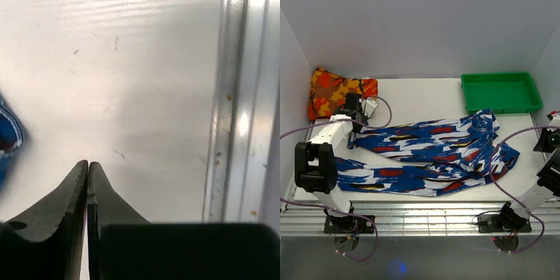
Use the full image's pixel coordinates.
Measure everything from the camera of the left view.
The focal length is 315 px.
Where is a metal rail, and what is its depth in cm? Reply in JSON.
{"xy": [240, 100], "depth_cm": 16.7}
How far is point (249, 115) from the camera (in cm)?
16.8
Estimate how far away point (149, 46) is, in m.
0.167
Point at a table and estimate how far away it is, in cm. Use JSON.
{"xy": [109, 35], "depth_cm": 17.0}
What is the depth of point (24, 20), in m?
0.177
